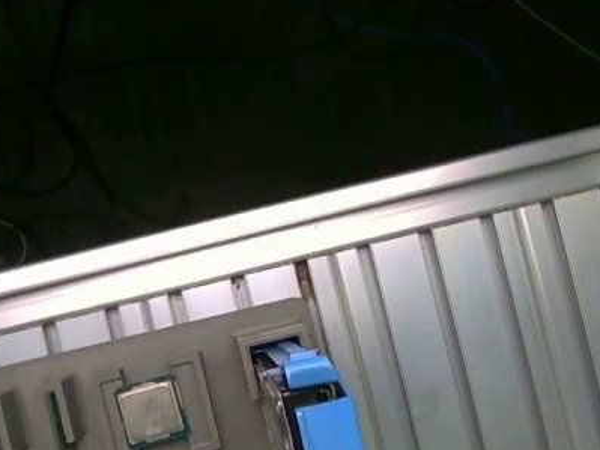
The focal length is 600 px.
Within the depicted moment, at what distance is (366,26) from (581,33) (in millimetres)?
453

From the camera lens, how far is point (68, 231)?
3.829 feet

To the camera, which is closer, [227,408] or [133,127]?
[227,408]

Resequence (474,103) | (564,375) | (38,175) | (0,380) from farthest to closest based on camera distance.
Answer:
(474,103), (38,175), (564,375), (0,380)

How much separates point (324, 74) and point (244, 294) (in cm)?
95.8

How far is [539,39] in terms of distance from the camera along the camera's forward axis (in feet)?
4.33

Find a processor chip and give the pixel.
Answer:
(149,414)

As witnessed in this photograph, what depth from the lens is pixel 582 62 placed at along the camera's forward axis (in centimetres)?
132.7

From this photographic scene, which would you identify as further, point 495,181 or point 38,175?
point 38,175

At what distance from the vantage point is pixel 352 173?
1241mm

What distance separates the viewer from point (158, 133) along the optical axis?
1.21 m

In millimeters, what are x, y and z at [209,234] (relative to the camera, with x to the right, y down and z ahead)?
(-56, 6, 365)

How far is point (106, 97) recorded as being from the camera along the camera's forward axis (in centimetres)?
120.2

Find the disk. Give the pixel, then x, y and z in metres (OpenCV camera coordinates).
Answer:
[313,432], at (0.005, 0.072, 0.202)

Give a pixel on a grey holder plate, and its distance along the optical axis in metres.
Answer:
(212, 343), 0.351 metres

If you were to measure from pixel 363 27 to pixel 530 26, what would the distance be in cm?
35.0

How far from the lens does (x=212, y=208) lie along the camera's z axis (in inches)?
47.26

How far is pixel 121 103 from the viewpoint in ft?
3.95

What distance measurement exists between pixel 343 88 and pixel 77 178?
0.57 m

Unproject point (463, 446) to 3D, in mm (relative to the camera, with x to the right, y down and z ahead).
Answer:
(102, 138, 369)
